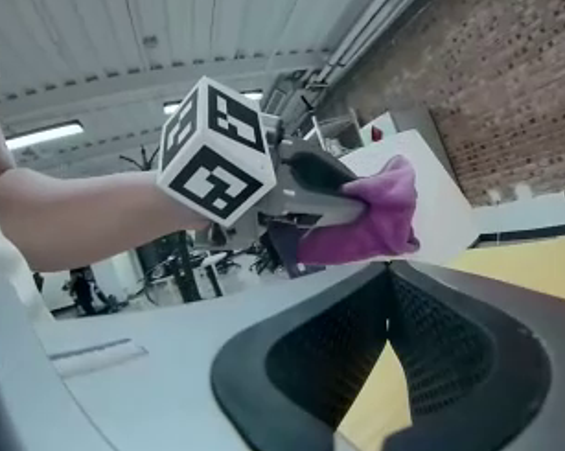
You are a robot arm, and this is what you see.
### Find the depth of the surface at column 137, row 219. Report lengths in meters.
0.24

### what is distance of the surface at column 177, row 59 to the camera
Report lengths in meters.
2.79

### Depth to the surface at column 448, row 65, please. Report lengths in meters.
1.83

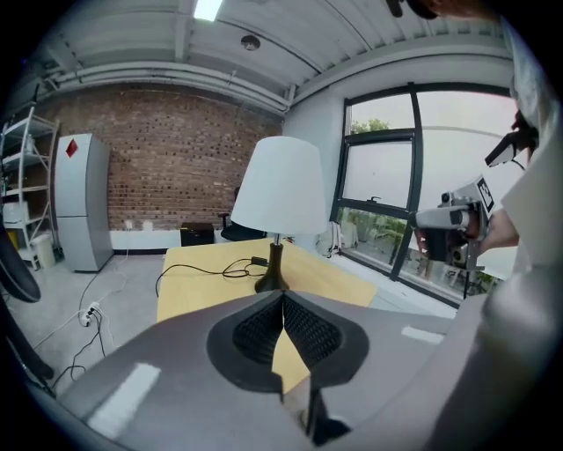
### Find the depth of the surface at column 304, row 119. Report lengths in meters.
1.74

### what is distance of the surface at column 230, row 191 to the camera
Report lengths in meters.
1.97

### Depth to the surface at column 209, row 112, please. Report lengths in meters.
1.46

